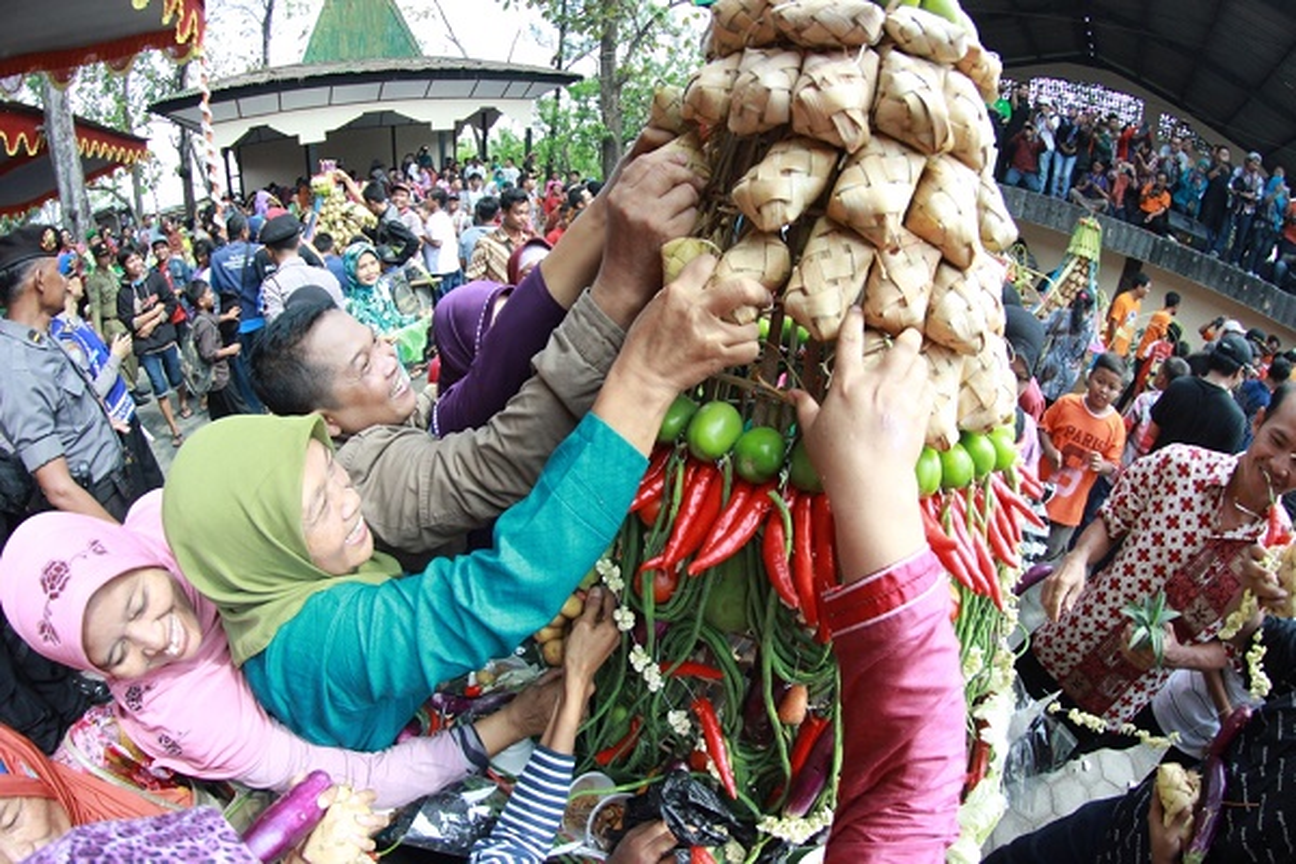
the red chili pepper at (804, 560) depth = 45 inches
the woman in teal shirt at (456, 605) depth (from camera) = 45 inches
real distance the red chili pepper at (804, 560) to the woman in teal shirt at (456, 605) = 15 inches
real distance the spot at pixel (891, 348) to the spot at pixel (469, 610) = 21 inches
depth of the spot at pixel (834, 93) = 42 inches
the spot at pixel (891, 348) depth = 43 inches
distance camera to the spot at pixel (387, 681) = 45 inches
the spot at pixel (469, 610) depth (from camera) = 45 inches
